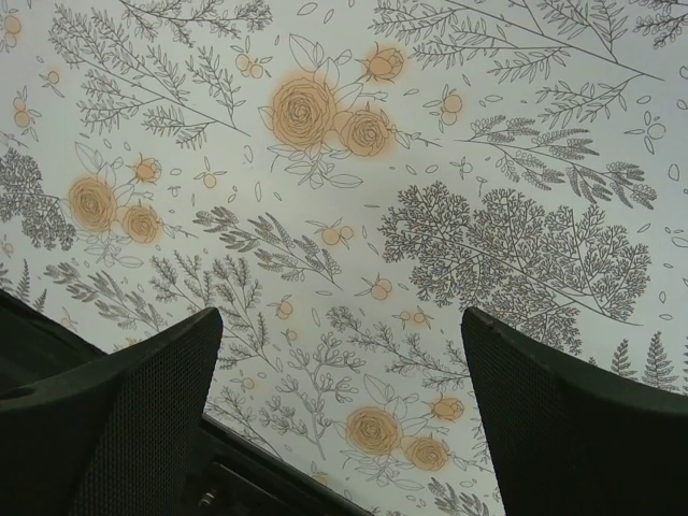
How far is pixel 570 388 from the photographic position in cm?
7.9

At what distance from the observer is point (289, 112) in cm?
25.8

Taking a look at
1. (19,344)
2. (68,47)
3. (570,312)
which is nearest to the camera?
(570,312)

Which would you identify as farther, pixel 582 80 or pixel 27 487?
pixel 582 80

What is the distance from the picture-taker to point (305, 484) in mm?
322

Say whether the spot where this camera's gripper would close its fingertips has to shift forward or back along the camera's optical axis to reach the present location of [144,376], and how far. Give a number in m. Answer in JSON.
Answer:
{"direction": "back", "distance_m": 0.056}

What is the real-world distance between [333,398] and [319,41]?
23.2cm

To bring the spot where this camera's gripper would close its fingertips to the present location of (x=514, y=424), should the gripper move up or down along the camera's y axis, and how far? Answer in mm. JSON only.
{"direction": "down", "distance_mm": 21}

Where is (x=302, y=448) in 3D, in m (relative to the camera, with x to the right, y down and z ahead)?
(-0.031, 0.140, 0.316)

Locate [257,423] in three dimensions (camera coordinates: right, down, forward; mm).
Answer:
(-66, 121, 319)

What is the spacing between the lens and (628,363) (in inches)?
9.87

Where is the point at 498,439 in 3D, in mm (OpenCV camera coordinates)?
(42, 49, 115)

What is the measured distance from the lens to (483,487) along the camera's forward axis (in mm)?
292

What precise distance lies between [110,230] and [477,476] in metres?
0.315

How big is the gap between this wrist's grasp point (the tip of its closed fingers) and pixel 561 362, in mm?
75

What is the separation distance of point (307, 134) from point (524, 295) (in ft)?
0.536

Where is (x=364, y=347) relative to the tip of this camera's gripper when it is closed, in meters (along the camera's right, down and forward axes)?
(0.015, 0.038, 0.136)

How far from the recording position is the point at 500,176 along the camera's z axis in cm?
24.1

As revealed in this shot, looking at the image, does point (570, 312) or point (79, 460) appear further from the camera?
point (570, 312)

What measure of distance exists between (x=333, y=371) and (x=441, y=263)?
0.106m

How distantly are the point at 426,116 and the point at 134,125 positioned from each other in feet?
0.631

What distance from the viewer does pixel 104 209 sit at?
0.992ft

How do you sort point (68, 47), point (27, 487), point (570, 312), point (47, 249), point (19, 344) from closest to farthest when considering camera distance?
point (27, 487), point (570, 312), point (68, 47), point (47, 249), point (19, 344)

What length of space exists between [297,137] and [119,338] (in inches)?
8.30

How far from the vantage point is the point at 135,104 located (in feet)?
0.912

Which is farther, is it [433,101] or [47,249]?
[47,249]

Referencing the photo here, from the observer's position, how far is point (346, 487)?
316 mm
